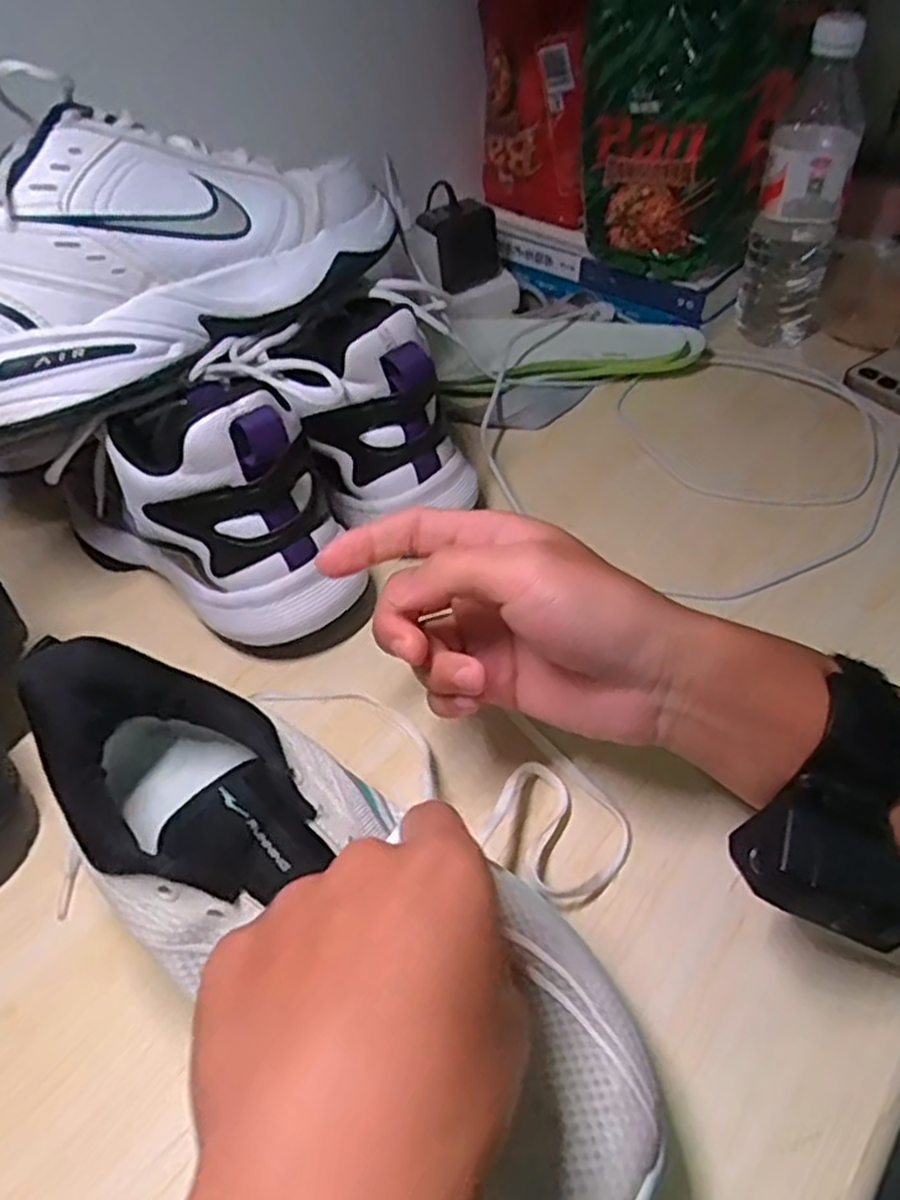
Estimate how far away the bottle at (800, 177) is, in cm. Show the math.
Opposite edges: (850, 13), (761, 346)
Real size ≈ 27.5 cm
Apparent size = sqrt((850 - 761)^2 + (346 - 13)^2) = 345 px
Focal length ≈ 740 px
Depth = focal length * real size / apparent size = 740 * 27.5 / 345 = 59.0 cm
